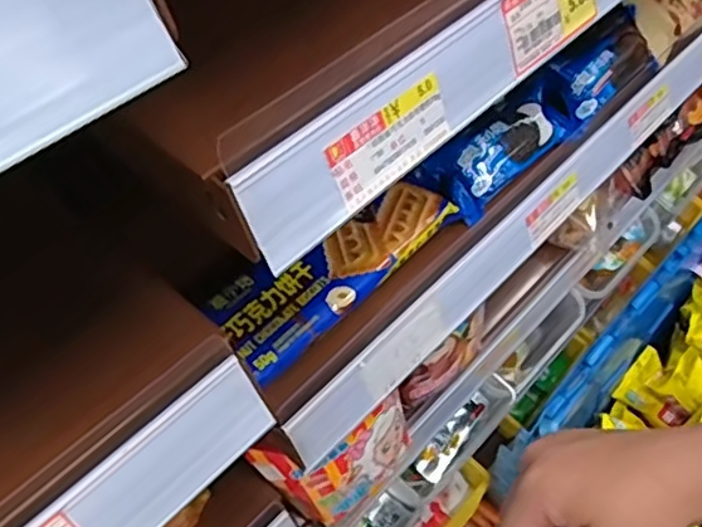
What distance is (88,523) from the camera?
30.5 centimetres

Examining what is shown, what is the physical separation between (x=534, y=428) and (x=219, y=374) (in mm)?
514

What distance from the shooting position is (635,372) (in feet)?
3.155

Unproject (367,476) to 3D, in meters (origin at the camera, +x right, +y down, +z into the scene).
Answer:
(0.013, 0.150, 0.522)

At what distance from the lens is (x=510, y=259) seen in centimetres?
52.7

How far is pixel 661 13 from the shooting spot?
60.2cm

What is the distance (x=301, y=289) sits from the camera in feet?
1.448

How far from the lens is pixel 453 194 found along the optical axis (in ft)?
1.656

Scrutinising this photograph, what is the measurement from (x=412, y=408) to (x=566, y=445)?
0.727 ft

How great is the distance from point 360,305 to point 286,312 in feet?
0.150

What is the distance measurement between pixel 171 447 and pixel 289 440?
0.360ft

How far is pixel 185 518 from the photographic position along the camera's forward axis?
47.9cm

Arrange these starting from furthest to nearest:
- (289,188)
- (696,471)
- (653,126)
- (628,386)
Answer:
(628,386)
(653,126)
(696,471)
(289,188)

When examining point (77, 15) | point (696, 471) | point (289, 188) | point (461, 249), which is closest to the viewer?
point (77, 15)

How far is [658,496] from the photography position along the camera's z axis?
0.353 meters

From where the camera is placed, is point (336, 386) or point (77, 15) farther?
point (336, 386)

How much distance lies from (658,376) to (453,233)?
0.589 metres

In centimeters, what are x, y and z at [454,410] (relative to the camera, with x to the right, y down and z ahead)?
(10.3, 14.5, 71.8)

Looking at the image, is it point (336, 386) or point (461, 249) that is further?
point (461, 249)

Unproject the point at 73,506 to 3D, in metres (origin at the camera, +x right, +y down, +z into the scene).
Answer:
(-0.107, 0.095, 0.301)

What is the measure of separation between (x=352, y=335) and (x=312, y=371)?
0.034 meters

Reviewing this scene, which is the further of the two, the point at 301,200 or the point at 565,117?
the point at 565,117

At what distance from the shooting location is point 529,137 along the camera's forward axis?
1.676ft
